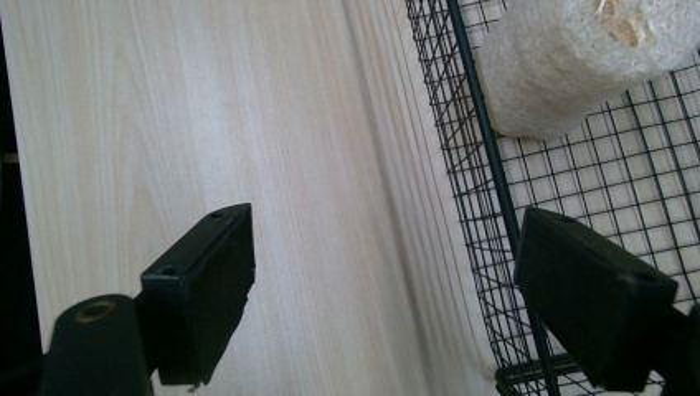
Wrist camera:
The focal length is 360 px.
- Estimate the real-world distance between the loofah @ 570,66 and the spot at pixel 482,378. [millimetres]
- approx 154 millimetres
